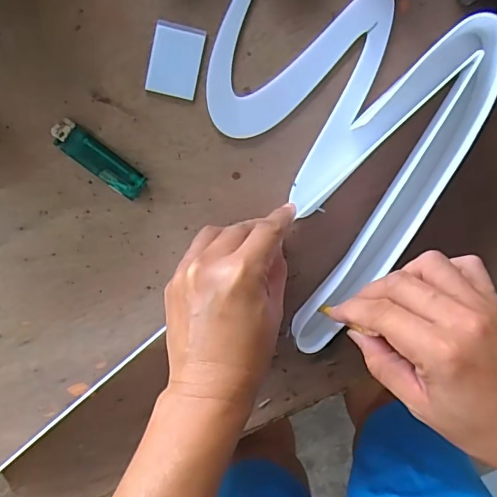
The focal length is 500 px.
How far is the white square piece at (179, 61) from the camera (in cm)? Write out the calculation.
Opposite edges: (182, 25), (168, 96)
Actual size: about 5.7 cm
Apparent size = sqrt((182 - 168)^2 + (96 - 25)^2) = 72 px
Distance = focal length * actual size / apparent size = 500 * 5.7 / 72 = 39.6 cm
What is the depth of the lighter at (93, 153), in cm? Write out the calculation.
Opposite edges: (53, 125), (142, 191)
Actual size: about 8.8 cm
Apparent size = sqrt((142 - 53)^2 + (191 - 125)^2) = 111 px
Distance = focal length * actual size / apparent size = 500 * 8.8 / 111 = 39.6 cm
